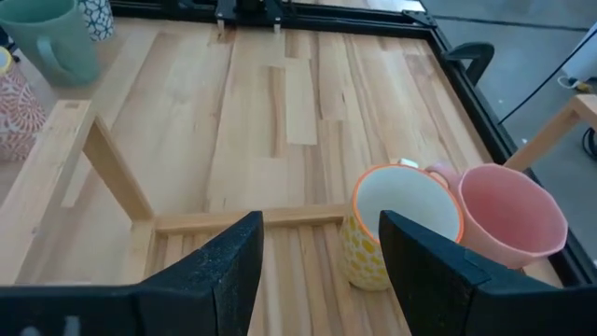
to point at the green mug at (59, 34) how must the gripper move in left right and up down left: 0.306 m, up: 0.083 m
find the forward offset of the green mug at (59, 34) from the fingertips along the tool axis 0.314 m
Looking at the image, is the pink mug at (515, 220) situated on the gripper's left or right? right
